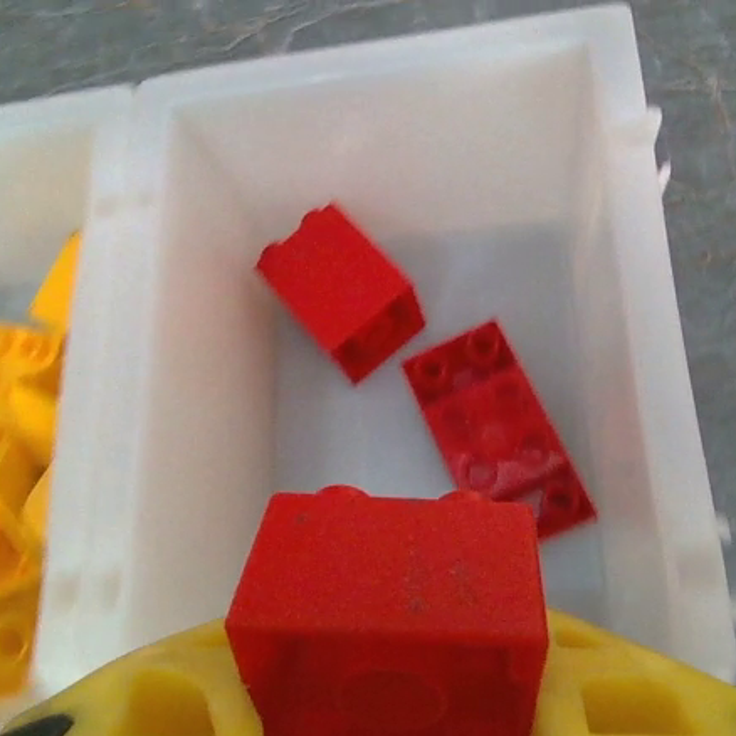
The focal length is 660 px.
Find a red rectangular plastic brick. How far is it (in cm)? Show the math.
Position in the image: (389, 620)
Endpoints: (232, 646), (546, 646)
Size in the image = 546 - 232 = 314 px
True size ~ 3.0 cm
Depth = focal length * true size / size in the image = 660 * 3.0 / 314 = 6.3 cm
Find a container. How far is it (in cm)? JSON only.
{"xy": [486, 150], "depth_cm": 17.6}
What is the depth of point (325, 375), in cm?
21.8
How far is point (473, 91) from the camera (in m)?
0.16
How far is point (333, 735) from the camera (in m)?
0.07
